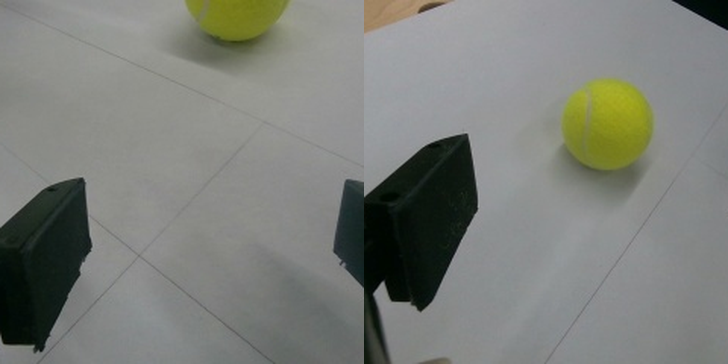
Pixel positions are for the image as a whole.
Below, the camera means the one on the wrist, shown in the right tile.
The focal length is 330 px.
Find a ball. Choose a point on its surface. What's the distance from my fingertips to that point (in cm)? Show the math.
Where the fingertips would meet: at (600, 168), depth ≈ 10.8 cm
Ball: at (607, 123), depth ≈ 21.5 cm
Forward = object depth - fingertip depth = 21.5 - 10.8 = 10.7 cm
Right of the fingertips ≈ 1.0 cm
Down from the fingertips ≈ -3.4 cm
Total distance = sqrt(forward^2 + right^2 + down^2) = sqrt(10.7^2 + 1.0^2 + (-3.4)^2) = 11.3 cm
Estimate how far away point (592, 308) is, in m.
0.20
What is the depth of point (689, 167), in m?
0.28
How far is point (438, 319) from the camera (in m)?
0.18
